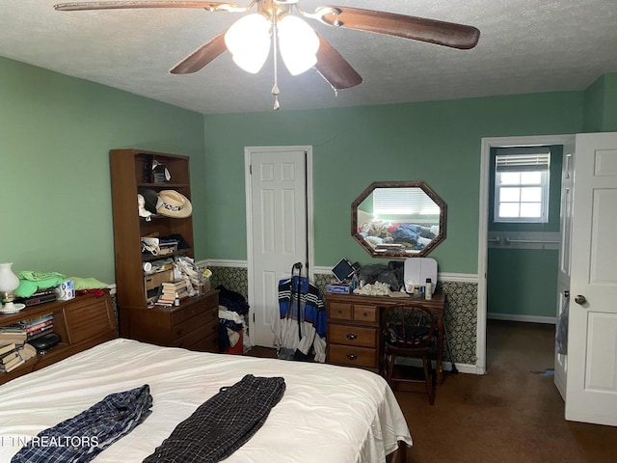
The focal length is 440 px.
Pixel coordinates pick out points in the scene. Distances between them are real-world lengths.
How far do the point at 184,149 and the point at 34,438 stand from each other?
3013 mm

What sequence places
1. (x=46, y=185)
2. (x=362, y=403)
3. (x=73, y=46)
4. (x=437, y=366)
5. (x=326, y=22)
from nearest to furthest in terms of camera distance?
(x=326, y=22) < (x=362, y=403) < (x=73, y=46) < (x=46, y=185) < (x=437, y=366)

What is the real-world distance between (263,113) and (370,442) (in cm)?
334

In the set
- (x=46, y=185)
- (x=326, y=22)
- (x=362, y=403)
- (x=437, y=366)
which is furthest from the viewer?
(x=437, y=366)

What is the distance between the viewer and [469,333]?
3895 mm

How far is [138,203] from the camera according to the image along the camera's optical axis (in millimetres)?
3203

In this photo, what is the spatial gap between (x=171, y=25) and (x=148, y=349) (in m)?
1.80

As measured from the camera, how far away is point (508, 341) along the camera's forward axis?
4.69m

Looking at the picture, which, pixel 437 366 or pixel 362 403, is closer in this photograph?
pixel 362 403

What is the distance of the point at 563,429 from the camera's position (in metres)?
2.96

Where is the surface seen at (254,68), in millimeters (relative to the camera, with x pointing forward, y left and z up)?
(1497, 187, 562)

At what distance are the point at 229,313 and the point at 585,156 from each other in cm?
315

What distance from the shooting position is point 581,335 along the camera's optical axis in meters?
3.00

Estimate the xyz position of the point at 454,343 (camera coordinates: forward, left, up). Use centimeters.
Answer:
(394, -132, -102)

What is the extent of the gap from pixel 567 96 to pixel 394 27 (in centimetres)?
285

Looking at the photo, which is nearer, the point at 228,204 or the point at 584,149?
the point at 584,149

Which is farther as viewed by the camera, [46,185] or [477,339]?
[477,339]

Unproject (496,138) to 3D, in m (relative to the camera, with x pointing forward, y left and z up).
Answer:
(3.73, -1.61, 0.80)

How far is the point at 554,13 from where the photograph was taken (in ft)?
6.38

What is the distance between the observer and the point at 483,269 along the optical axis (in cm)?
383

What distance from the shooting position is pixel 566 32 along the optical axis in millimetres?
2168

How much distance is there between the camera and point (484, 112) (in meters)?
3.73

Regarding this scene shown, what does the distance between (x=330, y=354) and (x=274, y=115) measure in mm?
2340
